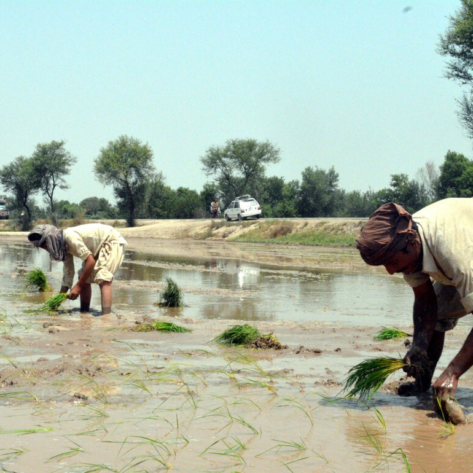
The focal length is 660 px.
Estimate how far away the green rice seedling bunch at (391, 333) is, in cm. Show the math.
Edges: (373, 338), (409, 335)
Real size ≈ 38.9 cm
Size in pixels = √((409 − 373)² + (338 − 335)²) = 36 px
Depth = focal length × real size ÷ size in pixels = 660 × 38.9 ÷ 36 = 713.2 cm
